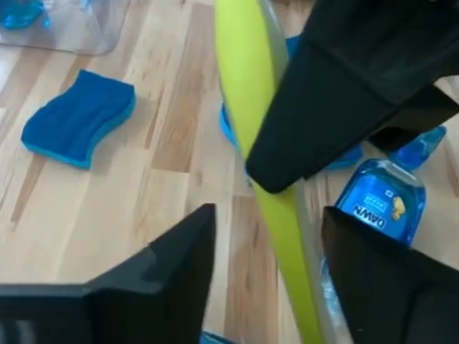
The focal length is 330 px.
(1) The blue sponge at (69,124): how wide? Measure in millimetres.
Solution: 65
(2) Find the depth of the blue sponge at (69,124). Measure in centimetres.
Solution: 31.8
